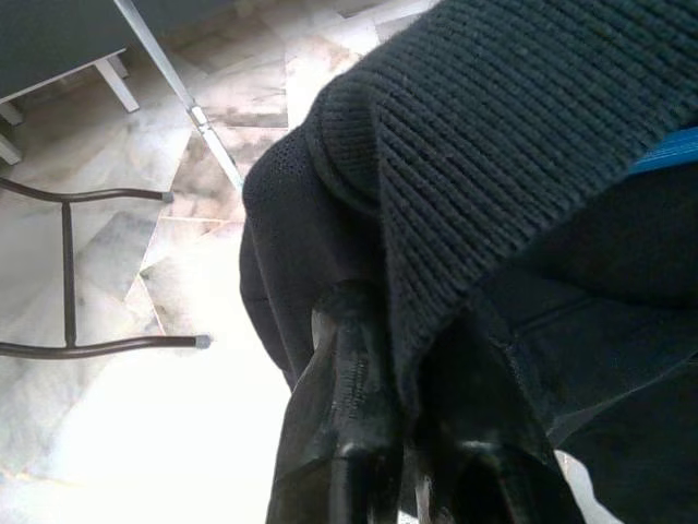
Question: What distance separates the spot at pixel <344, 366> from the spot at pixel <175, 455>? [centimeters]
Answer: 80.4

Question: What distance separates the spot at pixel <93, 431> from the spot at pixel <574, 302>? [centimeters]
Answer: 90.3

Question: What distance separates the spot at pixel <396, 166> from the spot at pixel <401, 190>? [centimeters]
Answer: 0.3

